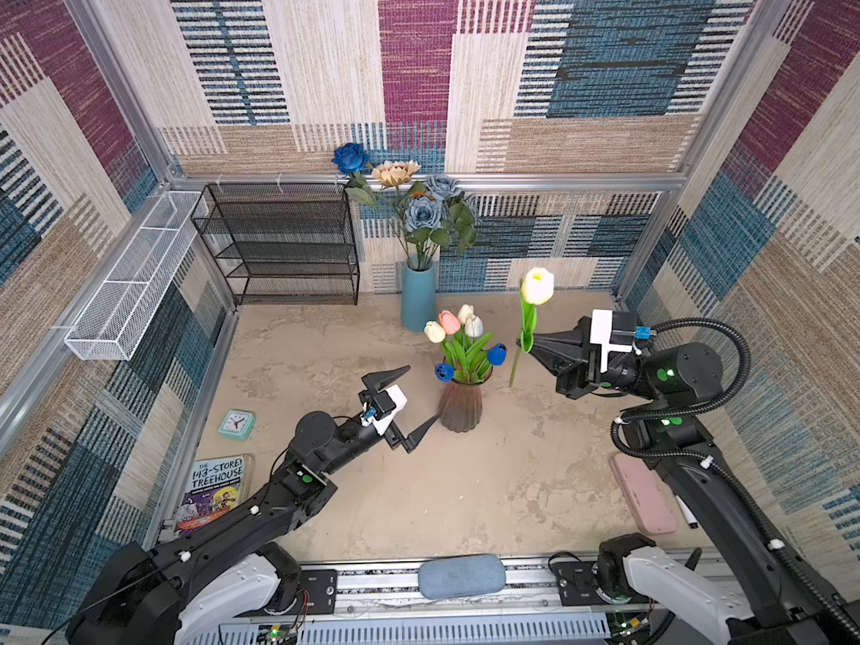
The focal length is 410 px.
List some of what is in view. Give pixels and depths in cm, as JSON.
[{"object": "blue tulip stem", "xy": [445, 372], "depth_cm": 71.5}, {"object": "red ribbed glass vase", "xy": [460, 406], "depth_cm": 98.6}, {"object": "black wire shelf rack", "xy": [275, 243], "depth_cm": 113.0}]
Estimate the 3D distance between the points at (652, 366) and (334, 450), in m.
0.437
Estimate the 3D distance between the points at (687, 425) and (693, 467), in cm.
6.0
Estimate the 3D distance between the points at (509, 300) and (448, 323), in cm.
53.2
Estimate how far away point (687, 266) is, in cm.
99.4
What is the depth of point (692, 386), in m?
0.461
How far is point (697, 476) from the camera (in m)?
0.482
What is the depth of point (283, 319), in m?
1.183
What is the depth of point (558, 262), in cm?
121.5
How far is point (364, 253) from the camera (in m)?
1.168
